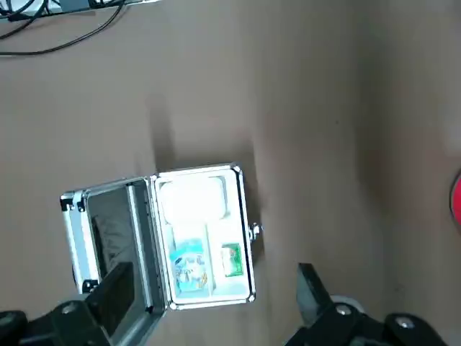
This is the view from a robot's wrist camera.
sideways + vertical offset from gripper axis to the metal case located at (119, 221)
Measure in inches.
left by 6.8 inches, then down by 2.2 inches
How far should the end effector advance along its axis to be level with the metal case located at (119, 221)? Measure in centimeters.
27.5 centimeters
